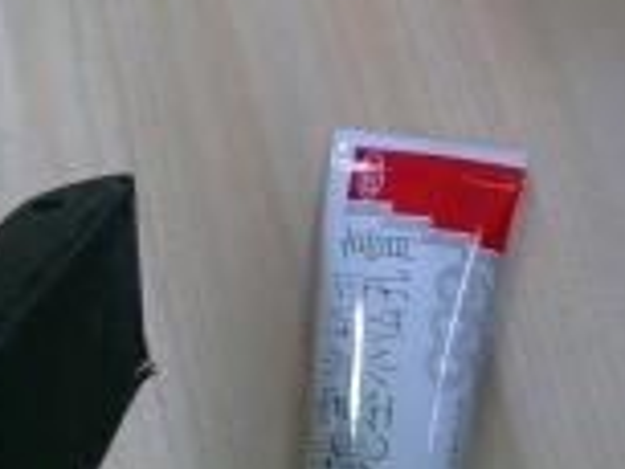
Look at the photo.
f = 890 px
Operator: Taking depth into account, what's the distance between the spot at pixel x=537, y=185 and the tube at x=402, y=385?
Robot: 4.9 centimeters
Operator: What's the camera's distance to the tube at x=402, y=385?
Robot: 13.6 centimeters
Operator: Between the spot at pixel x=112, y=267 and the spot at pixel x=549, y=426, how far is it?
Robot: 9.0 centimeters
Operator: ok so the spot at pixel x=112, y=267 and the spot at pixel x=124, y=55, which one is further away from the camera in this shot
Robot: the spot at pixel x=124, y=55
Operator: camera to the spot at pixel x=136, y=144 distance pls
Robot: 15.9 centimeters
Operator: I'd like the distance from the camera to the spot at pixel x=549, y=426.
Robot: 15.2 centimeters
Operator: Is the spot at pixel x=537, y=185 less than 30 centimeters away from where the picture was taken? Write 1 for yes and 0 for no.
Robot: 1
Operator: Give me the range from the camera to the spot at pixel x=6, y=210.
Robot: 15.6 centimeters
